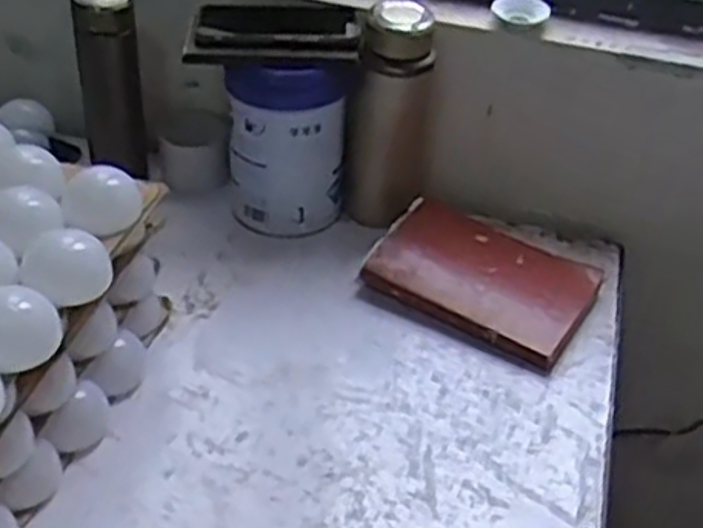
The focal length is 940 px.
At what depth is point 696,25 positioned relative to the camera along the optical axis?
0.94 meters

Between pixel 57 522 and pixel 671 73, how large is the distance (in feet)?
2.31

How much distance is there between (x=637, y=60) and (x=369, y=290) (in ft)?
1.17

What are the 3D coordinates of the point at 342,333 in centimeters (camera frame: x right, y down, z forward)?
(-0.9, 6.6, 90.5)

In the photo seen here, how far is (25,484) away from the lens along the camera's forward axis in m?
0.72

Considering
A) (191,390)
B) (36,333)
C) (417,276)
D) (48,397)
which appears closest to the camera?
(36,333)

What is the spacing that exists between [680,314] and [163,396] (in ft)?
1.91

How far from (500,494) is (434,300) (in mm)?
216

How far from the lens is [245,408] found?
32.76 inches

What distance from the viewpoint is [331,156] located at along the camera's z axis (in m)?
0.97

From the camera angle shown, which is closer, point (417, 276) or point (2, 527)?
point (2, 527)

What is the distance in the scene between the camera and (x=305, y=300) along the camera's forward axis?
37.19 inches

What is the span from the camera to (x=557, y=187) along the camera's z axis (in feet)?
3.35

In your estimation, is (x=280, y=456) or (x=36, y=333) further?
(x=280, y=456)

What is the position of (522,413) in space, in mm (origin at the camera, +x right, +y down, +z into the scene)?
(153, 133, 842)

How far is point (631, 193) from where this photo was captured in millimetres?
1010

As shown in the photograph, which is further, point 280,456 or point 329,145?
point 329,145

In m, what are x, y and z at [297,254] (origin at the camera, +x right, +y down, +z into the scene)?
(-0.057, -0.010, 0.999)

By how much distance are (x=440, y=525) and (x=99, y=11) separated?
597 mm

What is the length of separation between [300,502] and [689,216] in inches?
21.06

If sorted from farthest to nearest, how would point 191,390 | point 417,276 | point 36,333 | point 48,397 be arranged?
point 417,276, point 191,390, point 48,397, point 36,333

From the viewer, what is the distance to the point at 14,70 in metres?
1.14

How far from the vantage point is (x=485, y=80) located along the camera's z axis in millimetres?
974
